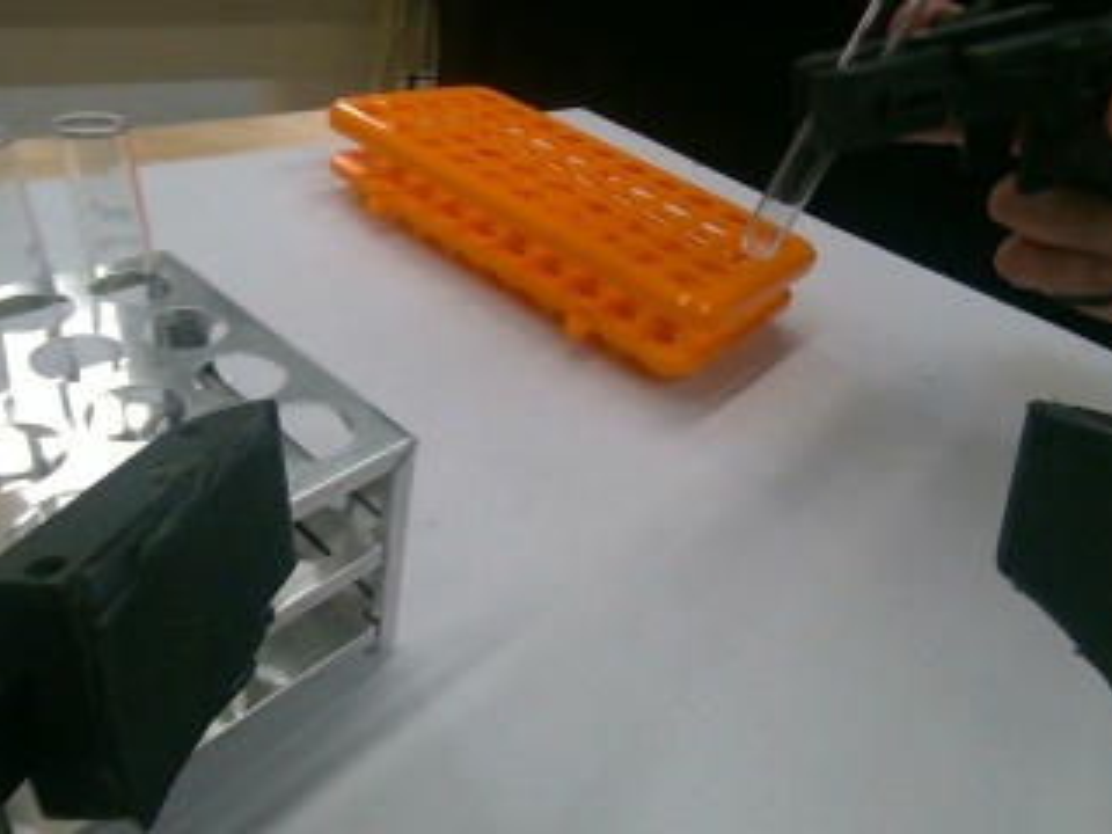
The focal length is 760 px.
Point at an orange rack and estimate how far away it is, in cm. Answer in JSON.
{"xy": [557, 217], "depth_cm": 34.2}
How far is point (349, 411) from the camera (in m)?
0.17
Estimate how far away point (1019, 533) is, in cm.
9.1
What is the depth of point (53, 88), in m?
1.36
